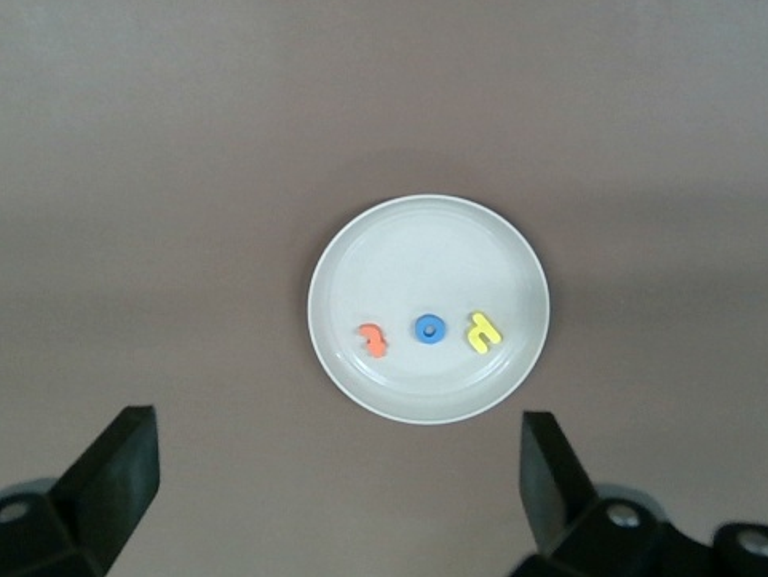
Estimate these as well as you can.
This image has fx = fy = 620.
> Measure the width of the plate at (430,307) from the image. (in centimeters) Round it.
About 20 centimeters.
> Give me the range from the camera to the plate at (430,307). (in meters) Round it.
About 0.53 meters.
